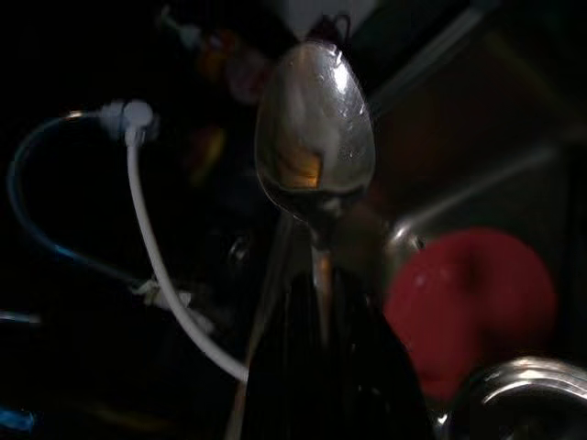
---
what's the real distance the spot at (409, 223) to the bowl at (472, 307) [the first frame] 18.1 cm
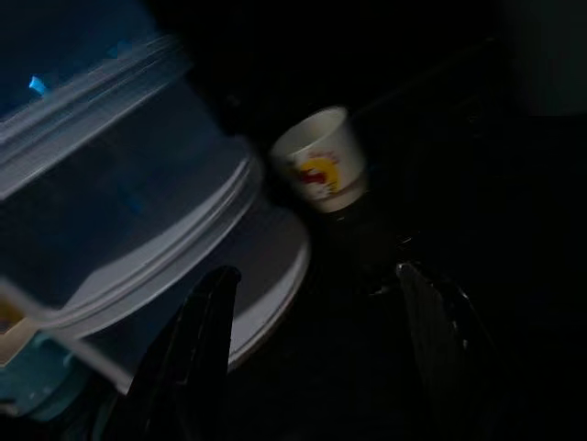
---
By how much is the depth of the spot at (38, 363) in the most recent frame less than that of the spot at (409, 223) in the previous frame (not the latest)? 23.4 cm
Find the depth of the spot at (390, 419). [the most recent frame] 21.6 cm
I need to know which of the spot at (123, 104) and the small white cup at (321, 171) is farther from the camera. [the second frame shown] the small white cup at (321, 171)
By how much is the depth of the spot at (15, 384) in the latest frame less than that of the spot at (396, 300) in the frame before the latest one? 18.7 cm
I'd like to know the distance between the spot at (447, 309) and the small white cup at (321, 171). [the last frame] 30.4 cm
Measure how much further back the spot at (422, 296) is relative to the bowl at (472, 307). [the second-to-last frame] 7.0 cm
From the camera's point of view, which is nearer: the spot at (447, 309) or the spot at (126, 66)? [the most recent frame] the spot at (447, 309)
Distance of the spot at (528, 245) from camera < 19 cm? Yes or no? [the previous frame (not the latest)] no
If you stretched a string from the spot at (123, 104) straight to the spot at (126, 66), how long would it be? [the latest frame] 2.5 cm
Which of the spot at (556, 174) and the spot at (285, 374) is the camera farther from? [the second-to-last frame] the spot at (556, 174)
